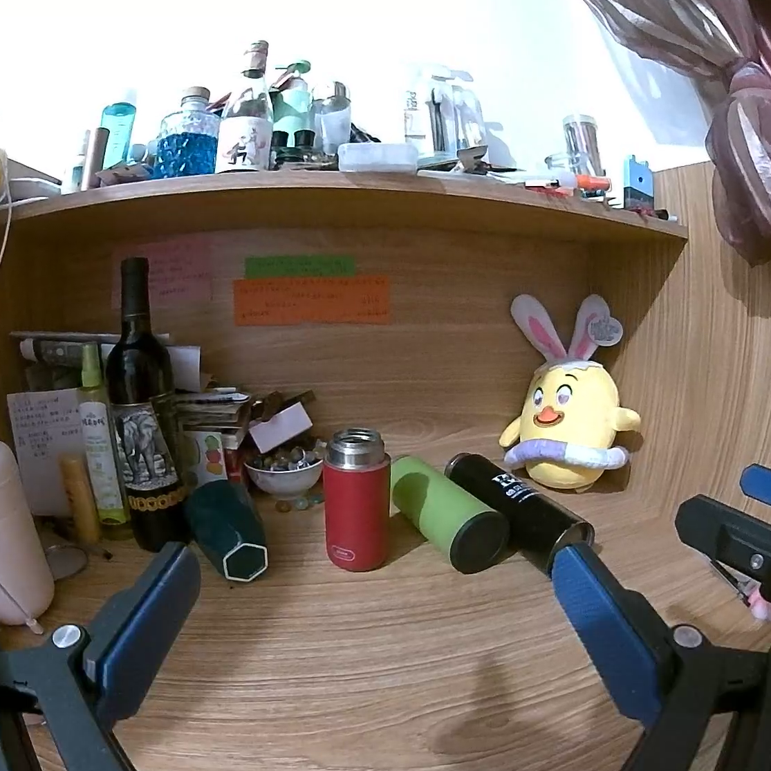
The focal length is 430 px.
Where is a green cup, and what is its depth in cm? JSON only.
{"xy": [447, 523], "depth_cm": 38.6}
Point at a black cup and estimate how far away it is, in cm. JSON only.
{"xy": [519, 521], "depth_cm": 39.1}
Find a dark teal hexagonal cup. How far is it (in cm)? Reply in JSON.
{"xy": [228, 539], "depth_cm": 34.9}
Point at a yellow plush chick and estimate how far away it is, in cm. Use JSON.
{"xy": [568, 435], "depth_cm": 50.1}
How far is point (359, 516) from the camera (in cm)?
37.1
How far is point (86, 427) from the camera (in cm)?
37.0
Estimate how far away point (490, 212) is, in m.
0.393
